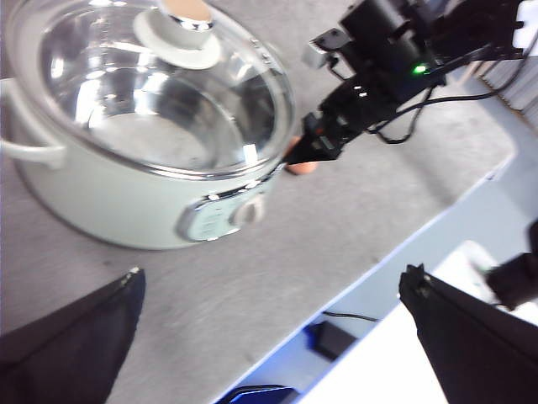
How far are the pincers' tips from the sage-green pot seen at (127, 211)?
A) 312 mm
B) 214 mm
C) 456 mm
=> B
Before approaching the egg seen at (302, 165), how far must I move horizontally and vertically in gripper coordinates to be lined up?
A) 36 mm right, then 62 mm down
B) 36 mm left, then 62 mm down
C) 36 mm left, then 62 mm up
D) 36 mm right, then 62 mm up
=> A
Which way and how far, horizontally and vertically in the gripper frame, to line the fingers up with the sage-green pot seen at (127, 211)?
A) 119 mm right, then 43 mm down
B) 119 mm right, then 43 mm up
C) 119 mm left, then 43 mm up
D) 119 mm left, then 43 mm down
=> D
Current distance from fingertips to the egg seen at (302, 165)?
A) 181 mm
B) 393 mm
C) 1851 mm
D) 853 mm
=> B
